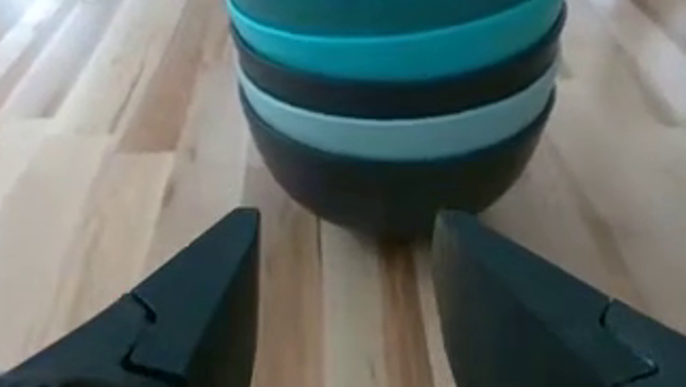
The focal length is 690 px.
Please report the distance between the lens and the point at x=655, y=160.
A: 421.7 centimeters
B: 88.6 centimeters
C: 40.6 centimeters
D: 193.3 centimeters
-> C
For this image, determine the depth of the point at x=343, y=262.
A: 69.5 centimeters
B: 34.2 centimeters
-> B
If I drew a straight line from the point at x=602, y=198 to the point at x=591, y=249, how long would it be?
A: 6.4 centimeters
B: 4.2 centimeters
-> B
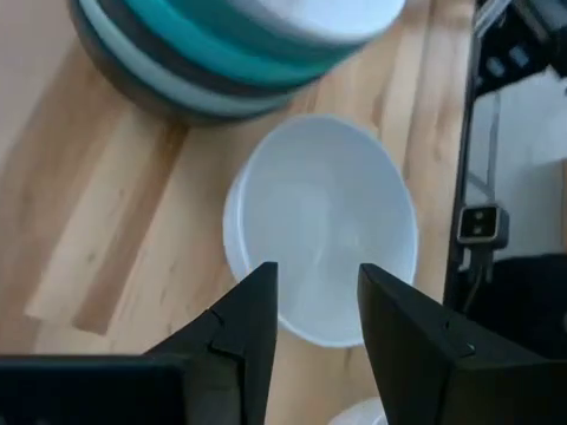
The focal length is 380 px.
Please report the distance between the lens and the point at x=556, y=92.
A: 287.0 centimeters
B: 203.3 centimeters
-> A
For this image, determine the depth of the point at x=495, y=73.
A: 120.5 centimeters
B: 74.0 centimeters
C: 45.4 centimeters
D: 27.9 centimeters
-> B
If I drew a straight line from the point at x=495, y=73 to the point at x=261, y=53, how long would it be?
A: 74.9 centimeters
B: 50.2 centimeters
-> A
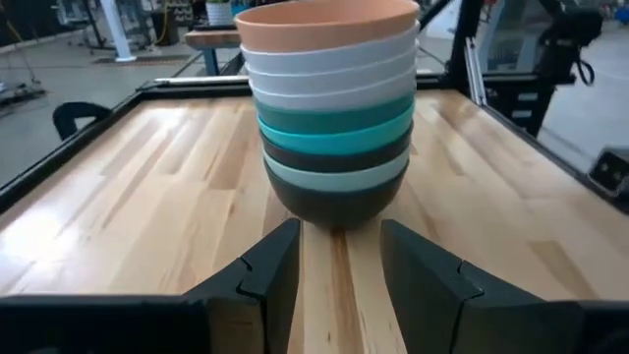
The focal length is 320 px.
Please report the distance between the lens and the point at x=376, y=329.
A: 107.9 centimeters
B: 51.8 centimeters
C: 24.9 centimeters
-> C
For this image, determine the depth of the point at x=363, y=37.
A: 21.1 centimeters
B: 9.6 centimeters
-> A
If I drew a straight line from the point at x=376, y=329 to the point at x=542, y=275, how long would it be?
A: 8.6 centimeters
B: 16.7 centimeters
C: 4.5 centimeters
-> B
